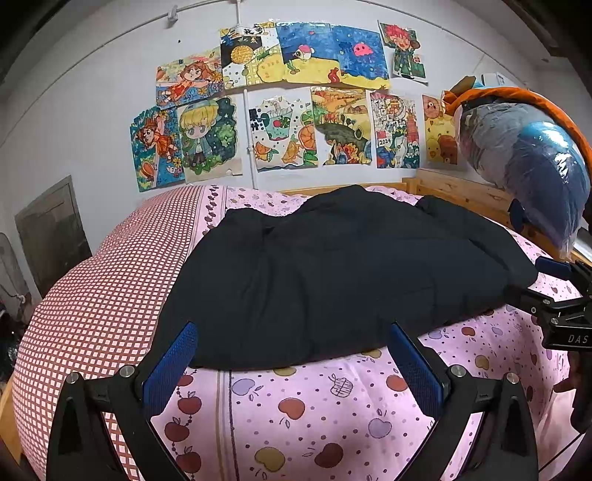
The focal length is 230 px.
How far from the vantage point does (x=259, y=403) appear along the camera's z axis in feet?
0.492

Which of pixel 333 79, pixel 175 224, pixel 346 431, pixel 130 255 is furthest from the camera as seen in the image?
pixel 333 79

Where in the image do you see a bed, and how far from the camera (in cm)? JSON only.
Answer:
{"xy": [369, 406], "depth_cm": 14.2}

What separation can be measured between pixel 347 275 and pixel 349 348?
64 mm

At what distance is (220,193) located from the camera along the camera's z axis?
0.607 m

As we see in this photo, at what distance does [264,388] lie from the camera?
6.46 inches

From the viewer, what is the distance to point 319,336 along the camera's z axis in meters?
0.173

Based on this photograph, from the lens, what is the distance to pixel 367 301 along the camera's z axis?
18.4cm

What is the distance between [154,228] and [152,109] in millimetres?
738

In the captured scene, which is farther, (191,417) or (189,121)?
(189,121)

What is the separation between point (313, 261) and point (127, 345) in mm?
221

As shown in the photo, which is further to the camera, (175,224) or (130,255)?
(175,224)

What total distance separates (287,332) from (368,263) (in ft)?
0.312

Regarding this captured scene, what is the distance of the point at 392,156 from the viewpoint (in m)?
0.930

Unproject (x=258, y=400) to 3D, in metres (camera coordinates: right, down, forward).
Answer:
(-0.027, 0.112, 0.152)

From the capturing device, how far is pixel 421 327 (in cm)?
18.6

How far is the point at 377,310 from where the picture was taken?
0.183 m

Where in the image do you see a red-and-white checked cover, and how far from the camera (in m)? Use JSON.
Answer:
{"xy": [111, 289], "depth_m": 0.244}

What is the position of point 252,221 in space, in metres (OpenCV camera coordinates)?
(-0.062, -0.057, 0.348)
